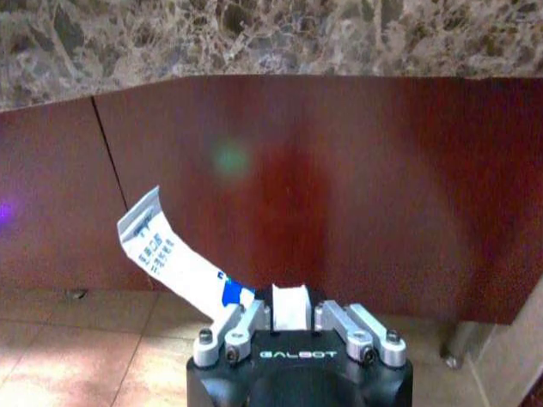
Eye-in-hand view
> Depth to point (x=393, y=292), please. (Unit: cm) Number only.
57.6
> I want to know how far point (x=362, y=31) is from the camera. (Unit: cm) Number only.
33.0
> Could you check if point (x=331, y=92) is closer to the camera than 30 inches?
Yes.
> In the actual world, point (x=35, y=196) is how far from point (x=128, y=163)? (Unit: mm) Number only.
224
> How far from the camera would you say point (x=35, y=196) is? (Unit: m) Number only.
0.557
